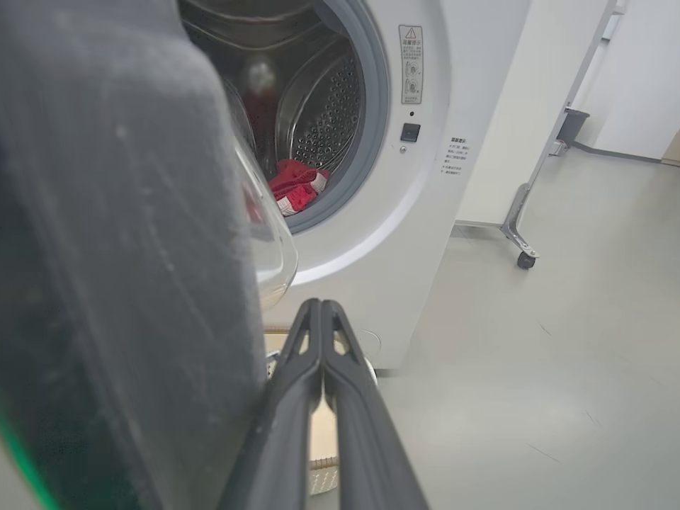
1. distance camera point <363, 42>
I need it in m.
Approximately 0.365 m
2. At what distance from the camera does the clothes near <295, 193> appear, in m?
Approximately 0.484 m
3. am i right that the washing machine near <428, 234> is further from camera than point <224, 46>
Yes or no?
No
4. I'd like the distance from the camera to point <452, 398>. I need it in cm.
Approximately 73.1 cm
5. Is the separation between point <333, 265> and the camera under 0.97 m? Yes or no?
Yes
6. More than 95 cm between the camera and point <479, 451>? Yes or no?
No
